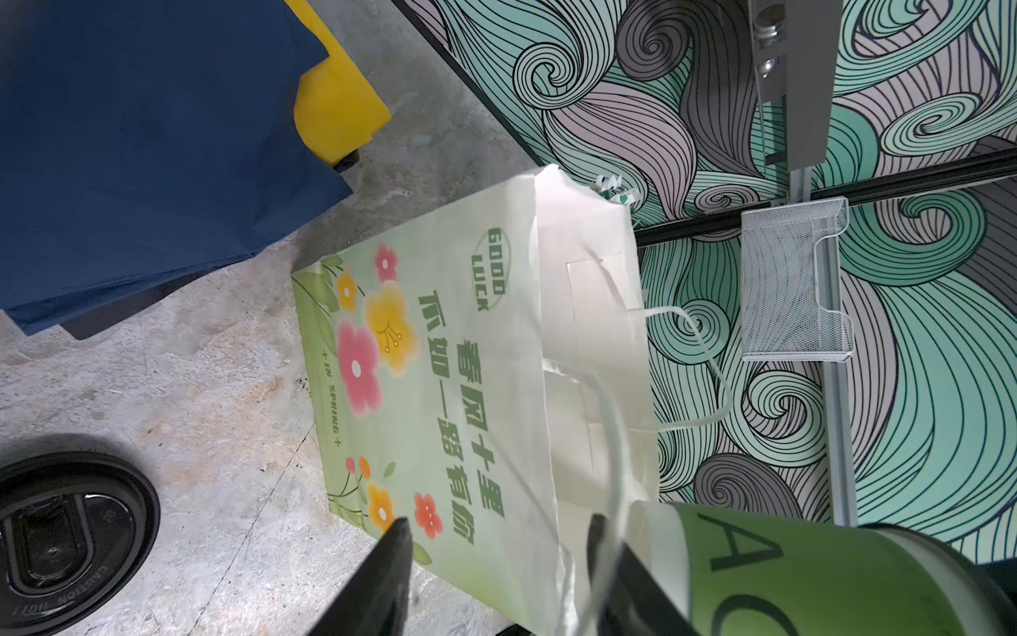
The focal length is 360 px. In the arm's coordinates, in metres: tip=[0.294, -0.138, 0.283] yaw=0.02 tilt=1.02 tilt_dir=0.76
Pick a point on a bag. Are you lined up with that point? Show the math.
Bag: at (461, 440)
Going straight down, the gripper lands at: (210, 437)
Offset right in the picture ≈ 0.059 m
Offset up in the picture ≈ 0.010 m
Picture right, in the arm's axes = (cos(yaw), sin(yaw)) = (cos(0.02), sin(0.02)) = (1.000, 0.020)
Picture up, in the arm's axes = (-sin(yaw), cos(yaw)) = (-0.020, 1.000)
Move = offset right × picture right + offset up × picture up = 0.059 × (1.000, 0.020) + 0.010 × (-0.020, 1.000) = (0.059, 0.011) m
New position = tip + move = (0.294, -0.138) + (0.059, 0.011) = (0.353, -0.127) m
Distance to move = √(0.059² + 0.011²) = 0.060 m
Lined up (within 0.02 m)? 0.060 ≥ 0.02, so no
